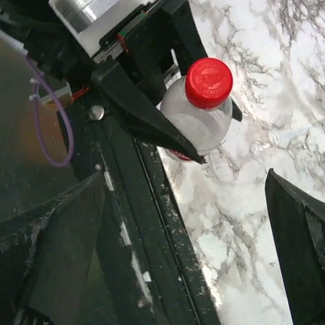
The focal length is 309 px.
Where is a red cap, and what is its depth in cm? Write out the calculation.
Pixel: (208, 82)
Edges: (203, 109), (214, 58)
Span in pixels = sqrt((214 - 203)**2 + (109 - 58)**2) = 52 px
Physical span ~ 3.4 cm
Depth = focal length * physical span / span in pixels = 309 * 3.4 / 52 = 20.2 cm
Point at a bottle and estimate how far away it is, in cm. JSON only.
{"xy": [196, 117], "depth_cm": 24.6}
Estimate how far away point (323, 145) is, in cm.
49.7
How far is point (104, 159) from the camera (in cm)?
55.4
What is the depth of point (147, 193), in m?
0.533
